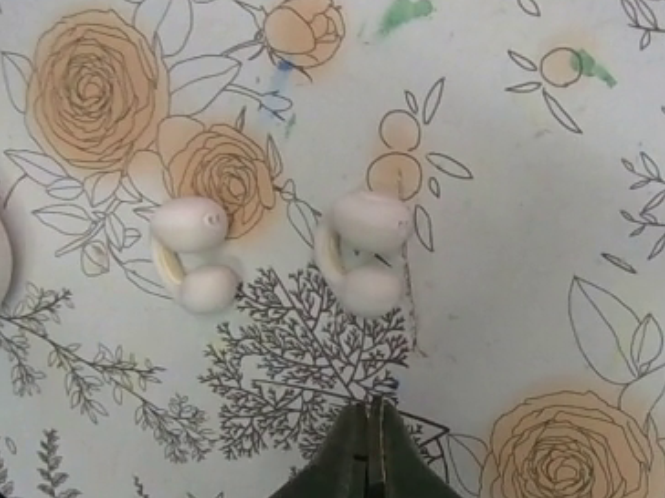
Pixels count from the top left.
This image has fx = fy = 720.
Q1. Of the spot at pixel column 31, row 491 and the spot at pixel column 309, row 489, is the latter farther from the camera? Format: JSON
A1. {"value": false}

Q2. In this picture, how far from the camera is the spot at pixel column 399, row 482, in cm? A rough figure will do. Format: JSON
A2. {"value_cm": 10}

Q3. what's the real distance the spot at pixel column 369, row 154 to the spot at pixel column 31, row 491
I need it in cm. A rough figure will do. Format: JSON
A3. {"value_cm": 14}

